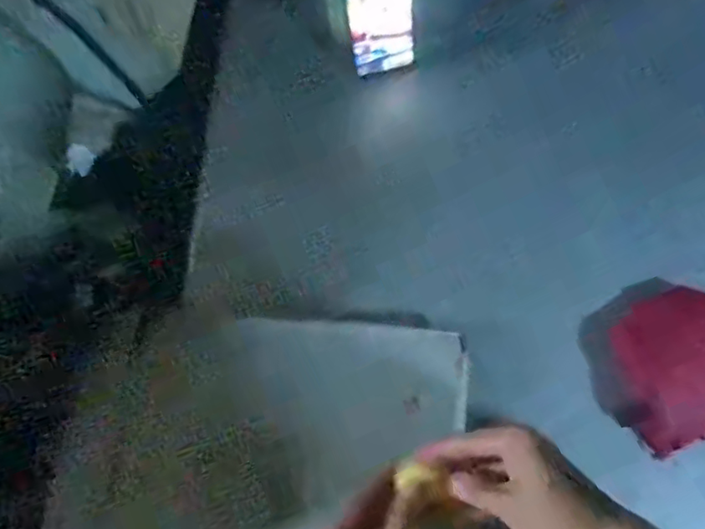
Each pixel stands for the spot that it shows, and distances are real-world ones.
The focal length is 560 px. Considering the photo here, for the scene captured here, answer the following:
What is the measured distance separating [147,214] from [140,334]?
0.137m

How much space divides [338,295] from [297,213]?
12.2 centimetres

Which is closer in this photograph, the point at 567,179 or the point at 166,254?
the point at 166,254

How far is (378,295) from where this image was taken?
31.25 inches

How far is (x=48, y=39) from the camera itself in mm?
662

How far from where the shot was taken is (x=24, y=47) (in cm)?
65.0

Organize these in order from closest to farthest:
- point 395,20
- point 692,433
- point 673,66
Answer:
point 692,433, point 395,20, point 673,66

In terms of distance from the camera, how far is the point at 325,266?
763mm

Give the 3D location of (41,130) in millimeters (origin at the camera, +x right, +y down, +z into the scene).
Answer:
(-333, -145, 636)

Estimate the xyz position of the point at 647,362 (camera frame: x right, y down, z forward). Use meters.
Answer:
(0.309, 0.102, 0.566)

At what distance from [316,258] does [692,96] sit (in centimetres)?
56.1

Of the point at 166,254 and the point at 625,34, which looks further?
the point at 625,34

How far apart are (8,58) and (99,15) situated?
0.114m

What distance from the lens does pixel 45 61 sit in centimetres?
65.8

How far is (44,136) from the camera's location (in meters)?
0.636

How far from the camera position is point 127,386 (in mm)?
592

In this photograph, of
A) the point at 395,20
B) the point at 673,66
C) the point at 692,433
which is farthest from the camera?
the point at 673,66

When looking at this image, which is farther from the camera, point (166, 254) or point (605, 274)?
point (605, 274)

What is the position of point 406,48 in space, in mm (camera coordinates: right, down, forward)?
(66, -257, 665)

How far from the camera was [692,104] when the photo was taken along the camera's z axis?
2.402ft

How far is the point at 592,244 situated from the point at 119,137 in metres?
0.632

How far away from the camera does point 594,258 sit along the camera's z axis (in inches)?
30.79

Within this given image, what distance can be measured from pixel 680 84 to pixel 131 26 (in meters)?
0.718
